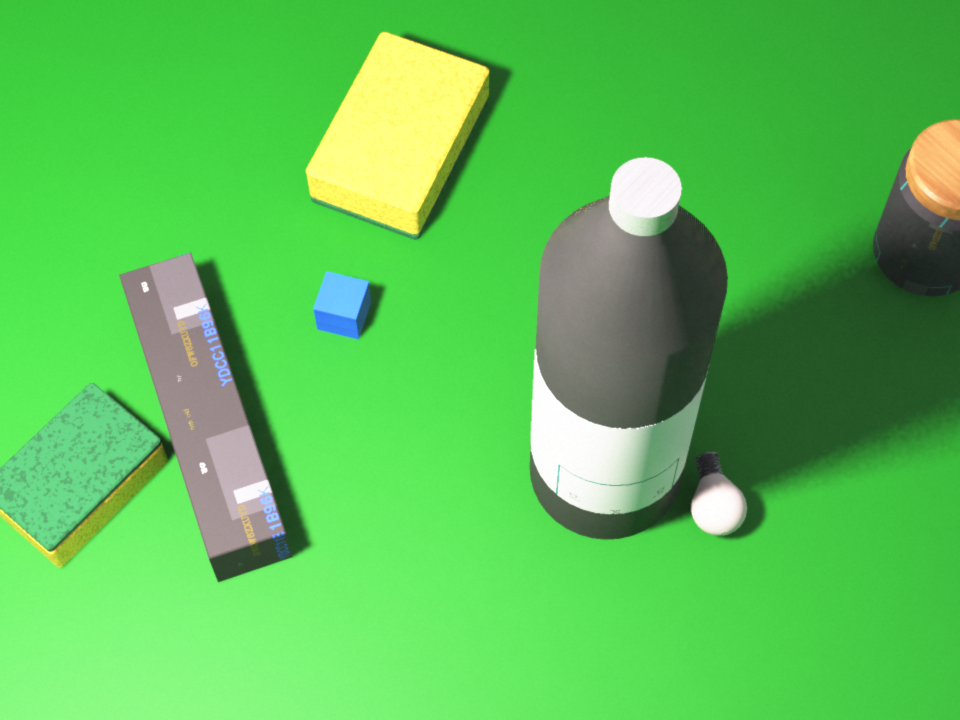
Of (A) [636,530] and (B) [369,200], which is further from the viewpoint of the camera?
(B) [369,200]

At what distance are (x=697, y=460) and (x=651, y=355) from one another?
0.228 meters

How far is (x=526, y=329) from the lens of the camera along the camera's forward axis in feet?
3.656

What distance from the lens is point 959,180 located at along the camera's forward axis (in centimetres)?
103.7

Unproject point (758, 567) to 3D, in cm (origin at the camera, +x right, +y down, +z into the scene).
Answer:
(15.7, 11.7, 104.7)

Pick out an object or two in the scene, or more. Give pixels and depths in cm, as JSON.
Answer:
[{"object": "bulb", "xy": [716, 498], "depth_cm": 103.3}, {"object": "sponge", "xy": [399, 135], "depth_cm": 113.3}]

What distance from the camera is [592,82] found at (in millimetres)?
1193

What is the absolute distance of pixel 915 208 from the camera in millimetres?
1051

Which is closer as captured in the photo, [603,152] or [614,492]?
[614,492]

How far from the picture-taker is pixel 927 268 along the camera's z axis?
1.088 metres

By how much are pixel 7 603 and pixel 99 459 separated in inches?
3.76

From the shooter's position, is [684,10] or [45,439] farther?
[684,10]

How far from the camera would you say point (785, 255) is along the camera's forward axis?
113.6cm

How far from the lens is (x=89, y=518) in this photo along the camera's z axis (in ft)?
3.399

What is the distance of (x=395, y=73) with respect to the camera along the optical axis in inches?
45.40

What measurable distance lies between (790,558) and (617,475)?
0.141 metres

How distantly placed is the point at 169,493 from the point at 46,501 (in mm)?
72

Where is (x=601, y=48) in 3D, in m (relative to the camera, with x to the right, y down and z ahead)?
(0.079, -0.203, 1.204)
